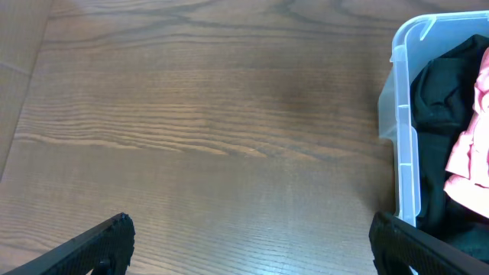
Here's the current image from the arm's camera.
The lateral shift required before the jaws line up with the pink garment at (467,183) is 205 millimeters to the right.
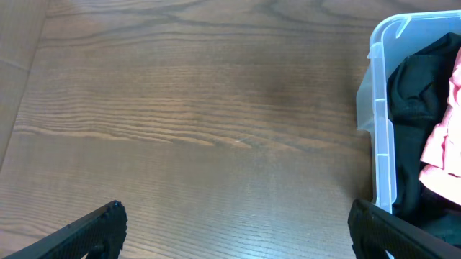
The lateral shift required before the jaws line up with the black garment at (418,86) is 202 millimeters to the right.
